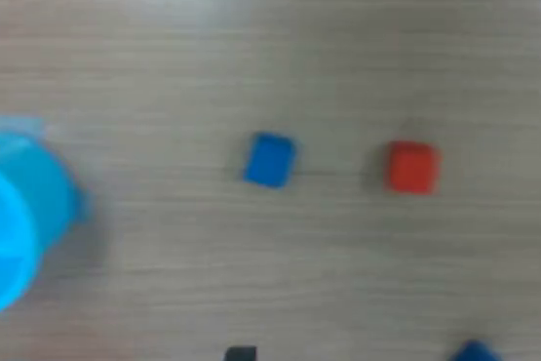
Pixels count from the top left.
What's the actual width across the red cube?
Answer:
Approximately 29 millimetres
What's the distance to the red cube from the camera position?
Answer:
Approximately 352 millimetres
